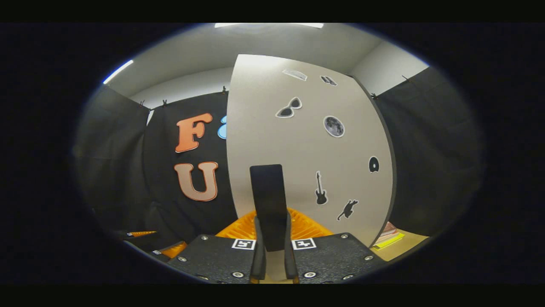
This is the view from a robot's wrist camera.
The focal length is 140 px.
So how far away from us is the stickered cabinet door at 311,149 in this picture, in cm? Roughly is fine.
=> 20 centimeters
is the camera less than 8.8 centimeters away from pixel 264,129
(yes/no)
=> no
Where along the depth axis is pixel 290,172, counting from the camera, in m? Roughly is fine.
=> 0.18 meters
